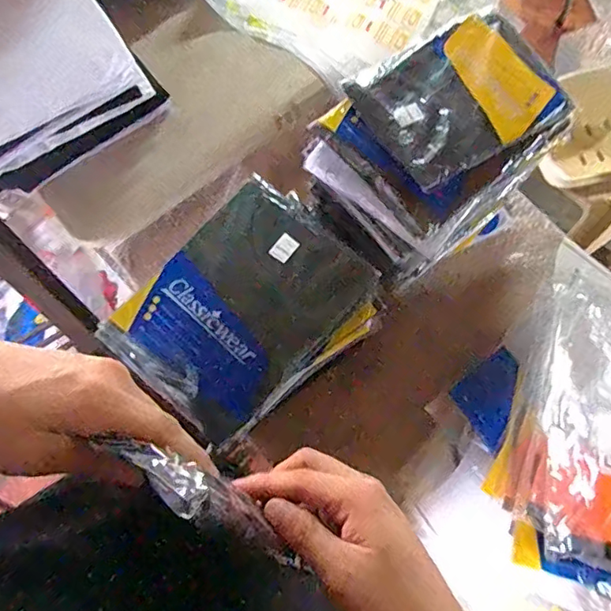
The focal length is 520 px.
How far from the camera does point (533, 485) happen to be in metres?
0.599

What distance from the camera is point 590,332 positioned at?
63.6cm

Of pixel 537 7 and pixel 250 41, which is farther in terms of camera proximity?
pixel 537 7

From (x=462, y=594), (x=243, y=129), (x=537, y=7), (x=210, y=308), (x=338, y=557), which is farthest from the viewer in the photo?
(x=537, y=7)

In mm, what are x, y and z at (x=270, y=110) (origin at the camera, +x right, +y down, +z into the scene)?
(-60, -333, 862)

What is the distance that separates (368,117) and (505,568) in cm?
64.3

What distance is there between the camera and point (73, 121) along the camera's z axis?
29.66 inches

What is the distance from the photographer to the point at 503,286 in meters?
0.908

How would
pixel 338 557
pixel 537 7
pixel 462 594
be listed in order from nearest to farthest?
pixel 338 557 → pixel 462 594 → pixel 537 7

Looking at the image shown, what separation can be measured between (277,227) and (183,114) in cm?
34.6

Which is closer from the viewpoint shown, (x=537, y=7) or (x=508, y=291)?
(x=508, y=291)

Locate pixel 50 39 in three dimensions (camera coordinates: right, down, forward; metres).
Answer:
(-0.359, -0.375, 0.719)

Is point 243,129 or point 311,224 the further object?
point 243,129

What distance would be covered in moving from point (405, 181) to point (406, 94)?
0.412 ft

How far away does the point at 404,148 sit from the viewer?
63.0 centimetres

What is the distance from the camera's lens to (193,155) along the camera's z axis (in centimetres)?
85.1

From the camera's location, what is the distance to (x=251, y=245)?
0.683 meters

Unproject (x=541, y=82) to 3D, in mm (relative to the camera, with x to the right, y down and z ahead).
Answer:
(305, -289, 638)

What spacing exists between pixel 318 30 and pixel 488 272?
1.780 ft

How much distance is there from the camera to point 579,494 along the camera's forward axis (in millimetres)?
588

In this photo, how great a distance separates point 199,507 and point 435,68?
0.627 m

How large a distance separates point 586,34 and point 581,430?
1.889m

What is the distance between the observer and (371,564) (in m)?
0.283
